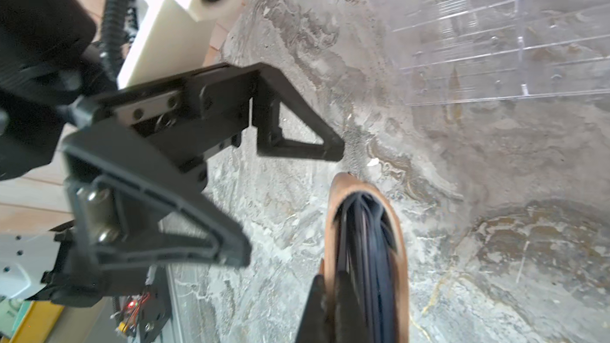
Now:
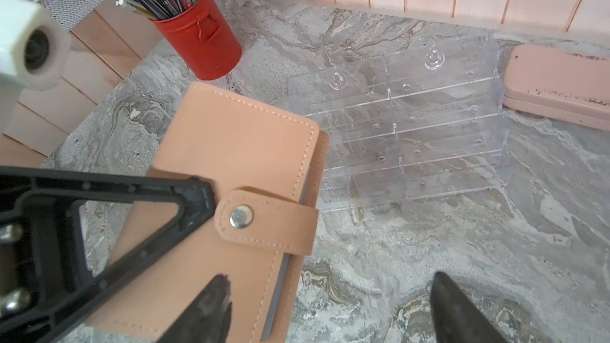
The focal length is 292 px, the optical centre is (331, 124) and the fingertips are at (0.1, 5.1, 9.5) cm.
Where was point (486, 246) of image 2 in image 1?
out of view
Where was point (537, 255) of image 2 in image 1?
out of view
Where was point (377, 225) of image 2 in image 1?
[475, 125]
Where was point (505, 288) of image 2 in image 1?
out of view
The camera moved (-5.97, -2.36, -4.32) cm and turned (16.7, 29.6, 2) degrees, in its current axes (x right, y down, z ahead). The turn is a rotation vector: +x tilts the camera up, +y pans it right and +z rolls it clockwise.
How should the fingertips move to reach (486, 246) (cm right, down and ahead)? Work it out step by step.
In image 1: out of view, so can't triangulate
Depth ≈ 26.8 cm
Right of the camera ≈ 14.3 cm
Down from the camera ≈ 10.5 cm
Offset = (right, down, depth) - fingertips = (14.3, 10.5, 26.8) - (0.1, 5.1, 9.5) = (14.2, 5.4, 17.3) cm
Between the fingers? no
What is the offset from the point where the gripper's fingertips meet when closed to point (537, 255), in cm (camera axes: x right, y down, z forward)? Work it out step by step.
In image 1: out of view, so can't triangulate
Depth ≈ 25.6 cm
Right of the camera ≈ 18.2 cm
Down from the camera ≈ 10.8 cm
Offset = (right, down, depth) - fingertips = (18.2, 10.8, 25.6) - (0.1, 5.1, 9.5) = (18.1, 5.7, 16.1) cm
Between the fingers? no
